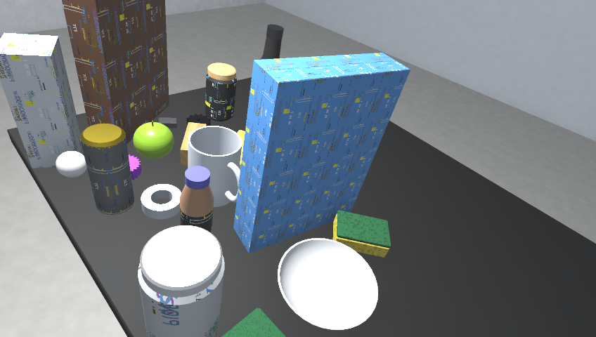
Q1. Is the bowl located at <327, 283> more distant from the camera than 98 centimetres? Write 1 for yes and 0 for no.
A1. 0

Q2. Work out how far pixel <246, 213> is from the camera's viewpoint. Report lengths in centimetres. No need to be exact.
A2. 49 centimetres

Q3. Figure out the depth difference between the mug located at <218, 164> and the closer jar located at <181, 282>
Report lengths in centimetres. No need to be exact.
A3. 22 centimetres

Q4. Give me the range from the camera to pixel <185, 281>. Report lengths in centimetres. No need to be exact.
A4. 30 centimetres

